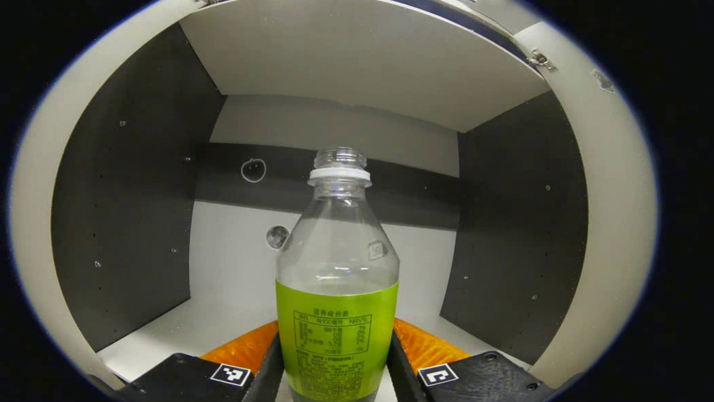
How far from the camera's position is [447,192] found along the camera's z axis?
37.6cm

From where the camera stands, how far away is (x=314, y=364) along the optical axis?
0.073m

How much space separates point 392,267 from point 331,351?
0.051 meters

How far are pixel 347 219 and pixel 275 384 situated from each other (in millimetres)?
106

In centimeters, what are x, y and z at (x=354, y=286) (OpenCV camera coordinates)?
(-0.1, 3.7, 8.0)

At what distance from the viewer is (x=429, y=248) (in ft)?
1.180

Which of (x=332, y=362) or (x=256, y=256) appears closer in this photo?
(x=332, y=362)

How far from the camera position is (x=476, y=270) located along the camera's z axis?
30.2cm

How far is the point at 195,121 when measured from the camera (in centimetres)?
23.5

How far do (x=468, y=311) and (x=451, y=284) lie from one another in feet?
0.256

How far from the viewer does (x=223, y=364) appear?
2.19 inches

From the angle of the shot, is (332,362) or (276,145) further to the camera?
(276,145)

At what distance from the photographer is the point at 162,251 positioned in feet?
0.625

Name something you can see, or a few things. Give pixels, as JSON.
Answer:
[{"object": "clear bottle", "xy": [337, 301]}]

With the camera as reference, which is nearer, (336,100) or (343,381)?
(343,381)

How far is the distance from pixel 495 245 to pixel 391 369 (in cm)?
26.7

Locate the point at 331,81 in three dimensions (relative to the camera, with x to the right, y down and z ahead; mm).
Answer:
(-35, -210, 293)
